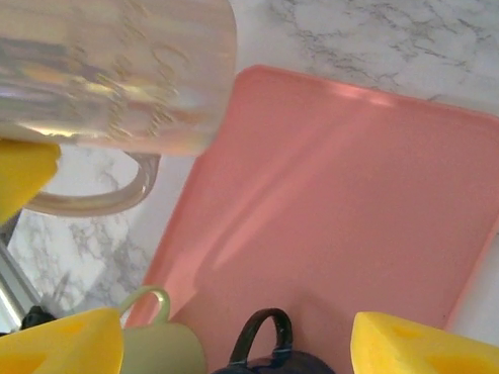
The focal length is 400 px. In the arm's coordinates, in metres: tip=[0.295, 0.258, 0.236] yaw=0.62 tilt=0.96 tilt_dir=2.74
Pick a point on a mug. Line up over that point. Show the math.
Mug: pixel (164, 360)
Spot straight below the gripper: (441, 322)
Offset right in the image ≈ -0.212 m
Offset up in the image ≈ -0.030 m
Image right, in the arm's axes = (cos(yaw), sin(yaw)) = (cos(0.62), sin(0.62)) = (0.814, 0.581)
Image up, in the arm's axes = (-sin(yaw), cos(yaw)) = (-0.581, 0.814)
Move = offset right * image right + offset up * image up = -0.212 * (0.814, 0.581) + (-0.030) * (-0.581, 0.814) = (-0.155, -0.148) m
Target = tip + move = (0.295, 0.258) + (-0.155, -0.148) = (0.140, 0.110) m
Length of the move = sqrt((-0.155)^2 + (-0.148)^2) = 0.214 m
Lined up before the move (within 0.02 m)? 0.214 >= 0.02, so no
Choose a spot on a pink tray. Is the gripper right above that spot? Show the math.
Pink tray: pixel (339, 200)
Spot straight below the gripper: (441, 322)
Offset right in the image ≈ -0.061 m
Offset up in the image ≈ 0.092 m
Image right, in the arm's axes = (cos(yaw), sin(yaw)) = (cos(0.62), sin(0.62)) = (0.814, 0.581)
Image up, in the arm's axes = (-sin(yaw), cos(yaw)) = (-0.581, 0.814)
Move = offset right * image right + offset up * image up = -0.061 * (0.814, 0.581) + 0.092 * (-0.581, 0.814) = (-0.103, 0.039) m
Target = tip + move = (0.295, 0.258) + (-0.103, 0.039) = (0.192, 0.297) m
Length of the move = sqrt((-0.103)^2 + 0.039^2) = 0.110 m
Lined up (within 0.02 m)? 0.110 >= 0.02, so no
